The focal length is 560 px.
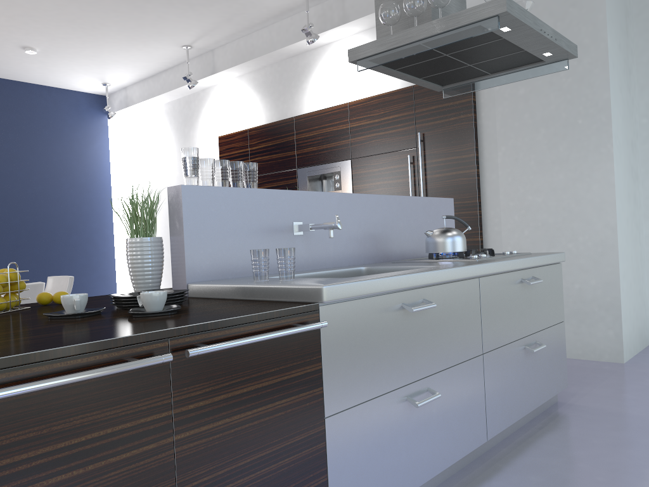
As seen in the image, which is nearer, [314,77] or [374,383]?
[374,383]

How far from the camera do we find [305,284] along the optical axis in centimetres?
182

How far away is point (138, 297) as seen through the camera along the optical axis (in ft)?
5.62

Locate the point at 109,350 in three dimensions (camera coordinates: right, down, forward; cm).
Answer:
(-48, 24, 124)

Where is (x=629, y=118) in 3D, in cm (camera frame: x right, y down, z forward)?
(254, -104, 469)

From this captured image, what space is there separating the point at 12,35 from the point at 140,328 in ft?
20.4

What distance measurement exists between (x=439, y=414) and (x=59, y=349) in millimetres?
1579

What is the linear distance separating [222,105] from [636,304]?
531cm

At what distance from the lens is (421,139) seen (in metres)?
5.33

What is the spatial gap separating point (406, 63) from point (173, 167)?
563cm

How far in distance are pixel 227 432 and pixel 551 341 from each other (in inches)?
92.6

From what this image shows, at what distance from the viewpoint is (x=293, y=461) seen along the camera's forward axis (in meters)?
1.65

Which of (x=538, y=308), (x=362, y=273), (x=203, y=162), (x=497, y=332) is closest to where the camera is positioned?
(x=203, y=162)

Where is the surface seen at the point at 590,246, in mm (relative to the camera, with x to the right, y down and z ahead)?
(2093, 22, 4425)

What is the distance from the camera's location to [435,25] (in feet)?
9.00

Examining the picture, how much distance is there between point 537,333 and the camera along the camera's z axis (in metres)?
3.08

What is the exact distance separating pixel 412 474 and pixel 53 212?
7.45m

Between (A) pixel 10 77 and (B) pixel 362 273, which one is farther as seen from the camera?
(A) pixel 10 77

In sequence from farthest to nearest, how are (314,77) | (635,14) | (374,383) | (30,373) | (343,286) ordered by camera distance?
(314,77), (635,14), (374,383), (343,286), (30,373)

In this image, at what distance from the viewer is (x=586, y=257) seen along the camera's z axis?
4.45 meters

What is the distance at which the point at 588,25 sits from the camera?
14.4 feet

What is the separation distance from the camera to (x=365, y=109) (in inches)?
227

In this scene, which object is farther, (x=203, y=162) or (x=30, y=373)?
(x=203, y=162)
